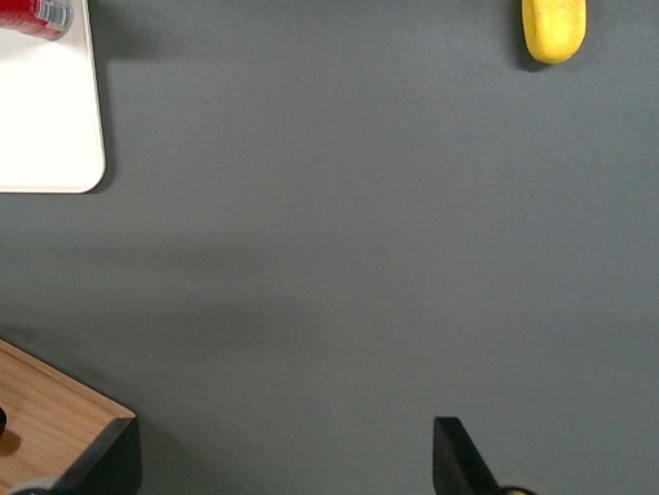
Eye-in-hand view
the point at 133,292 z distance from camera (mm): 559
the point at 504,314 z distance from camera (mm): 547
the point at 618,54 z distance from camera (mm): 476
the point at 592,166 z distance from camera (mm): 503
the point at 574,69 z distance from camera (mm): 481
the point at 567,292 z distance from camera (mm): 538
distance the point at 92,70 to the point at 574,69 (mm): 473
